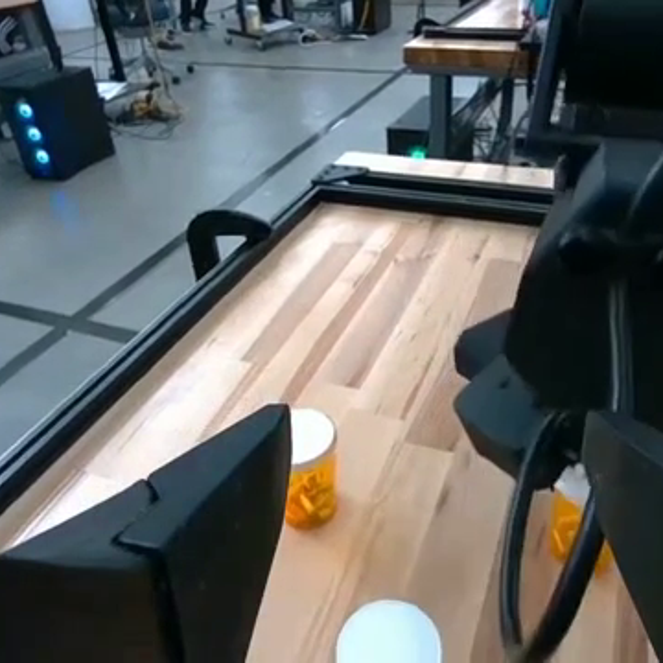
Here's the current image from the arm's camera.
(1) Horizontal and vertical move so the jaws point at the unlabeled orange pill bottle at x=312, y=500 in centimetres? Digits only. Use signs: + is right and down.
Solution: (-6.1, 16.4)
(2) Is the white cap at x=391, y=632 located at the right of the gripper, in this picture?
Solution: no
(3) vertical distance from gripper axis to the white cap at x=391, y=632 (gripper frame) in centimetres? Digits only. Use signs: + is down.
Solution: 15.2
